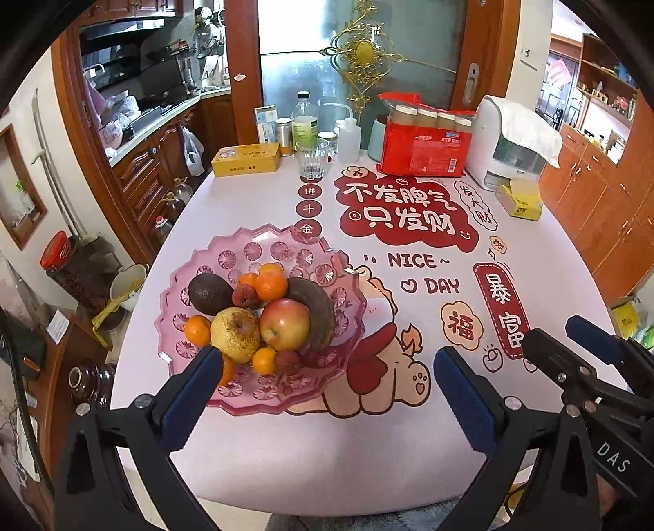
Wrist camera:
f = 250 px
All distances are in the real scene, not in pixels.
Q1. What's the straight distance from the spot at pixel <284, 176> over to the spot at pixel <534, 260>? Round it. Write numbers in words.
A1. sixty-nine centimetres

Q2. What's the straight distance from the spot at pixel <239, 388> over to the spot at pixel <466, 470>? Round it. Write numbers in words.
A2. thirty-three centimetres

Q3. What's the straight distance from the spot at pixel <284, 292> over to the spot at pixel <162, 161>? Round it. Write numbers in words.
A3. one hundred sixty-two centimetres

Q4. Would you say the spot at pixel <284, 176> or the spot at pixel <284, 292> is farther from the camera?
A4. the spot at pixel <284, 176>

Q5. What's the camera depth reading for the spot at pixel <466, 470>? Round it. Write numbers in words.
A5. twenty-three centimetres

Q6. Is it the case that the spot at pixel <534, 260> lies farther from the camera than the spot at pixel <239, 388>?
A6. yes

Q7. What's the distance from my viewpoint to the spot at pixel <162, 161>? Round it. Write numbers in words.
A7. one hundred twenty-nine centimetres

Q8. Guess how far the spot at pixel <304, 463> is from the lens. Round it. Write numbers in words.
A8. twenty-five centimetres

